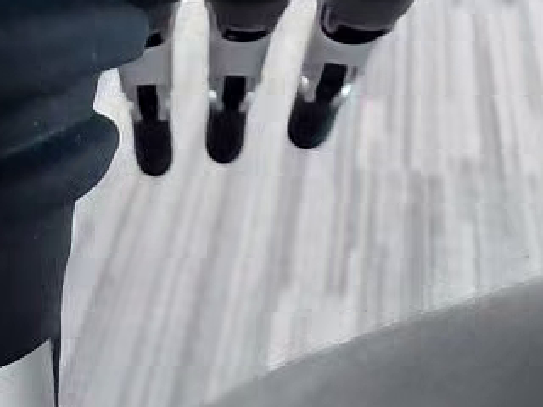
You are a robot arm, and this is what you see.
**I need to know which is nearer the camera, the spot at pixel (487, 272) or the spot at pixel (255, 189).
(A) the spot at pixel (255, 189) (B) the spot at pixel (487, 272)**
B

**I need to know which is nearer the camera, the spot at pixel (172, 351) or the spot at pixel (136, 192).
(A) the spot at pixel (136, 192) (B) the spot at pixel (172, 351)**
B

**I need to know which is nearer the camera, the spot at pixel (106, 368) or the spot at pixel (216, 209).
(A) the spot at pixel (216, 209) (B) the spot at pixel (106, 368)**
B

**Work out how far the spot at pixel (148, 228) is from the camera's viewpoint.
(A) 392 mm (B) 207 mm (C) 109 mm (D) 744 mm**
D

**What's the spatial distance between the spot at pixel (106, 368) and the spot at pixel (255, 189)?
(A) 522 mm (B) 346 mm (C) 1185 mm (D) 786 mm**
B

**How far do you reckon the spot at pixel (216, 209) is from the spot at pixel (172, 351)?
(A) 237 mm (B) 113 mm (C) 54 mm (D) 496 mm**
A

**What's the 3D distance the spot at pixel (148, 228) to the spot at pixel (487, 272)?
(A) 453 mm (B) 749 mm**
A

